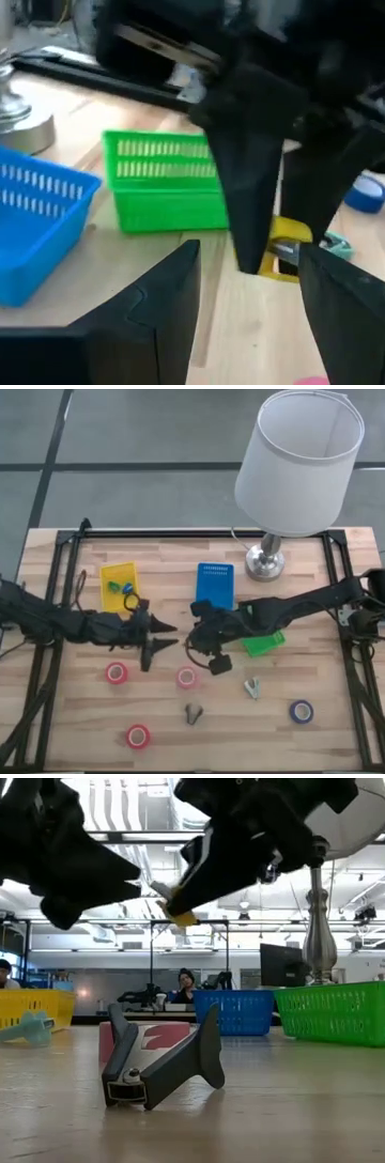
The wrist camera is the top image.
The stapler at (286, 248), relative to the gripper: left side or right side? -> right
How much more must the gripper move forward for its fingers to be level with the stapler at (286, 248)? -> 0.027 meters
